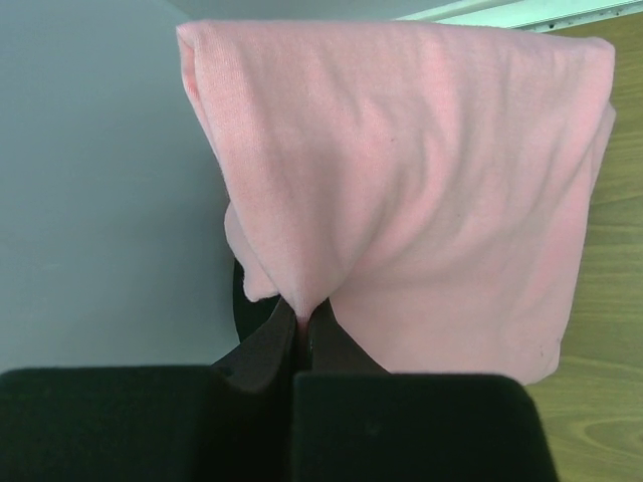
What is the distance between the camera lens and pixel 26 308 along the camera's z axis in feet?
0.750

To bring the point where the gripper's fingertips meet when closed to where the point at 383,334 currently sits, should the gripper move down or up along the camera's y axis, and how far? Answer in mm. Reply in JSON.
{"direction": "down", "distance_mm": 20}

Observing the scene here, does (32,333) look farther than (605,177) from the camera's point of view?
No

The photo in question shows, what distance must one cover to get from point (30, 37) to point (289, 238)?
0.227 m

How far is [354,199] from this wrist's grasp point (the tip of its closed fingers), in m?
0.040

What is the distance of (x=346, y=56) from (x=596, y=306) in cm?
27.4

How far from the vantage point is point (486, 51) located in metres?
0.161

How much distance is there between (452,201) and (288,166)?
0.075 m

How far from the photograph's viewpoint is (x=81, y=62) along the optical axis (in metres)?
0.258

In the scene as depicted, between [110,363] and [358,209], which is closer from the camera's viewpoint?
[358,209]

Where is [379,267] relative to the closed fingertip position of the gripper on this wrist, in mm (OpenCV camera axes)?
(29, -10, 14)

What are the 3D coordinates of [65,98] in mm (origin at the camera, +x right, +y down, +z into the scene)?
(-165, -94, 249)

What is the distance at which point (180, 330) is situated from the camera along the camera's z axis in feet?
1.103

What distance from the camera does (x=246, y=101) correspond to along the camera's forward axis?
0.127 metres

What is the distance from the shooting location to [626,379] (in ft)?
0.951

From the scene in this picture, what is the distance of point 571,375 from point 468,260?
206 millimetres

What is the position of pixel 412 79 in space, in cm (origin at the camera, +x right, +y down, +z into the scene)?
(3.5, -6.6, 15.6)

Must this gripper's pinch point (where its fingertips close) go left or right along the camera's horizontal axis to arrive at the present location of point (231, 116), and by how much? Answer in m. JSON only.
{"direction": "left", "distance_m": 0.023}

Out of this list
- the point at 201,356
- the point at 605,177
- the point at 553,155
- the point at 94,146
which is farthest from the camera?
the point at 201,356

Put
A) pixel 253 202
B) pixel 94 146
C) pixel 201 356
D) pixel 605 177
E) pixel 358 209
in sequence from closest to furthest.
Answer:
pixel 253 202
pixel 358 209
pixel 94 146
pixel 605 177
pixel 201 356

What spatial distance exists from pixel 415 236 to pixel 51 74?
0.799ft

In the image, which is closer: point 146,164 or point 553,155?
point 553,155

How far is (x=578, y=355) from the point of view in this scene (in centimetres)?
30.2

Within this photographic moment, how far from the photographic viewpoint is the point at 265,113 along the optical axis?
5.12 inches

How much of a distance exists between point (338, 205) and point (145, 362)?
0.782 feet

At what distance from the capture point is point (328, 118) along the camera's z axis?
14.4 cm

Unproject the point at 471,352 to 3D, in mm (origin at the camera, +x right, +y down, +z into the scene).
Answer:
(71, 52, 189)
